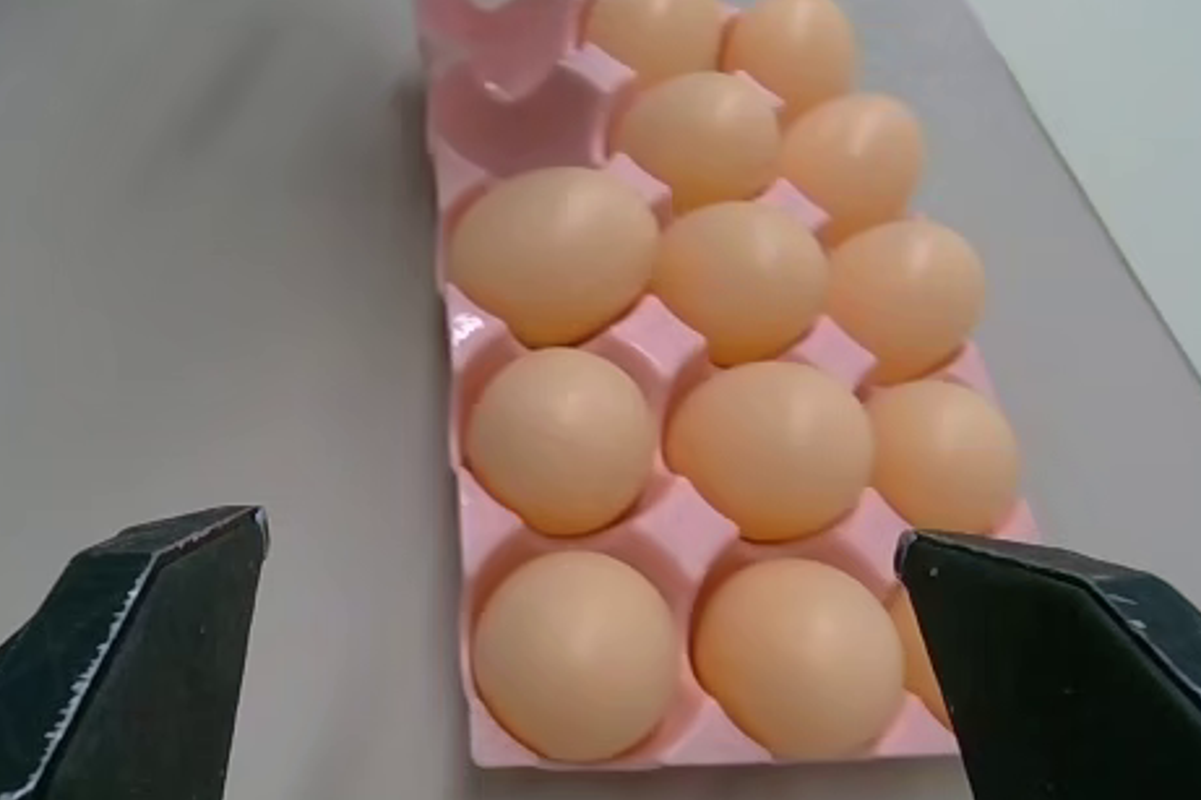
Operator: A list sorted from nearest to farthest from the camera puts the tan-orange egg at (x=579, y=652) before the front-row end cup. Is that order wrong or correct?
Robot: correct
Operator: If a radar at the camera scanned the scene, which of the tan-orange egg at (x=579, y=652) or the front-row end cup would give the longer echo delay?
Robot: the front-row end cup
